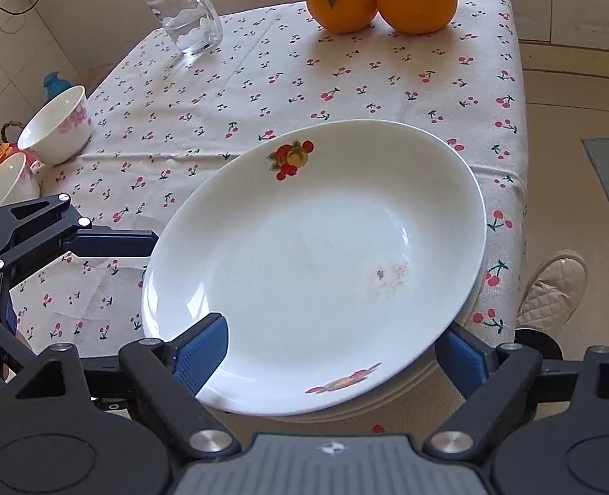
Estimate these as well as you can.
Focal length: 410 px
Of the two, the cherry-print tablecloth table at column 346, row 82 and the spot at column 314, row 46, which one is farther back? spot at column 314, row 46
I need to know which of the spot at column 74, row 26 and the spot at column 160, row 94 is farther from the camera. spot at column 74, row 26
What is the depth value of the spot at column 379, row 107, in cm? 30.8
